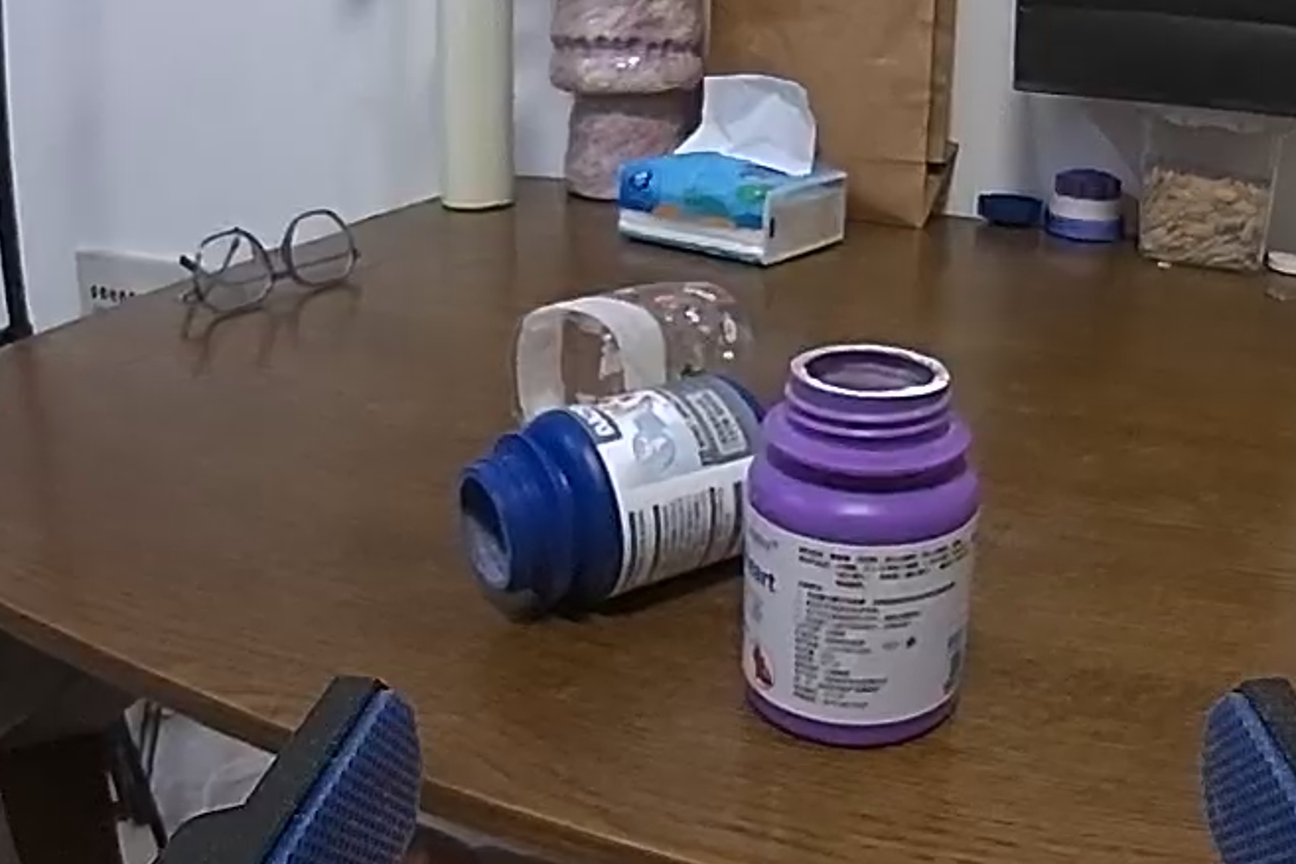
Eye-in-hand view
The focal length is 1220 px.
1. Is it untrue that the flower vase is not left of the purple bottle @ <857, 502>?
Yes.
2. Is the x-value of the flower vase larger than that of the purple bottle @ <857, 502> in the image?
No.
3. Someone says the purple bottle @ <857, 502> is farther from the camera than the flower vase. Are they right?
No.
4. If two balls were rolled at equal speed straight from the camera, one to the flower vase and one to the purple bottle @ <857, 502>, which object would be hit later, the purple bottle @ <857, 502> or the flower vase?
The flower vase.
